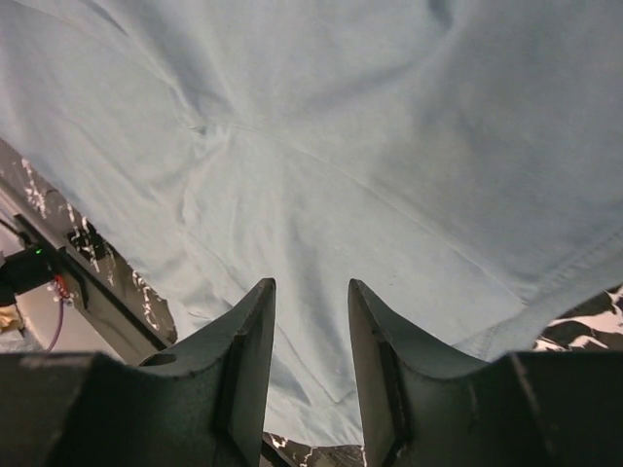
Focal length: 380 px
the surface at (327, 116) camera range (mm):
204
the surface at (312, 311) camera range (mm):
276
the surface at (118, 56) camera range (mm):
295
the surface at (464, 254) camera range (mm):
190
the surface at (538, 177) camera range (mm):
157
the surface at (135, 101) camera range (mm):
305
